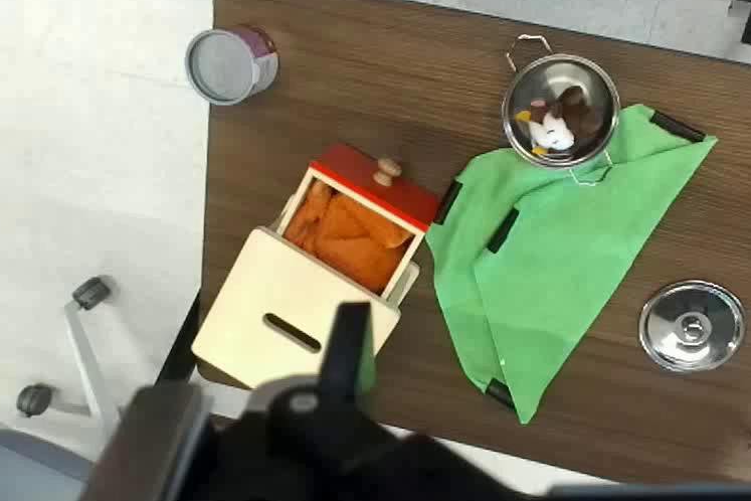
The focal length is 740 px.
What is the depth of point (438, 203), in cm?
70.4
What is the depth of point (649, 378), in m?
0.738
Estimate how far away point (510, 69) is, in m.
0.661
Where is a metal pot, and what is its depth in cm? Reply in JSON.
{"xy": [561, 111], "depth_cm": 62.2}
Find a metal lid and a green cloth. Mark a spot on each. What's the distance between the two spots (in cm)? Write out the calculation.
Metal lid: pixel (692, 325), depth ≈ 70.5 cm
Green cloth: pixel (551, 254), depth ≈ 70.2 cm
Offset across the image ≈ 15.1 cm
Depth offset = 70.5 - 70.2 = 0.3 cm
Straight-line distance = √(offset across the image² + depth offset²) = √(15.1² + 0.3²) = 15.1 cm
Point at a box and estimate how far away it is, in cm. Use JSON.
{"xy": [264, 298], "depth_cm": 66.6}
